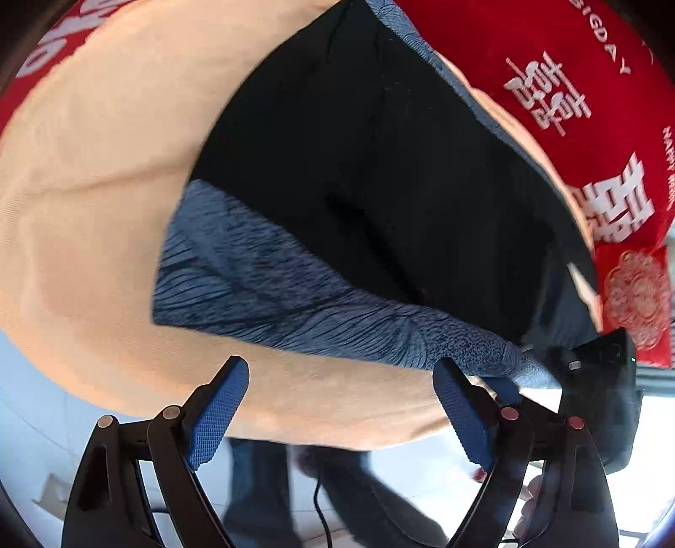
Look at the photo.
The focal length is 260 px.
Seen from the camera, of the surface at (260,187) and the surface at (506,300) the further one is the surface at (506,300).
The surface at (319,280) lies at roughly 14cm from the camera.
In camera coordinates, the surface at (330,189) has a depth of 15cm.
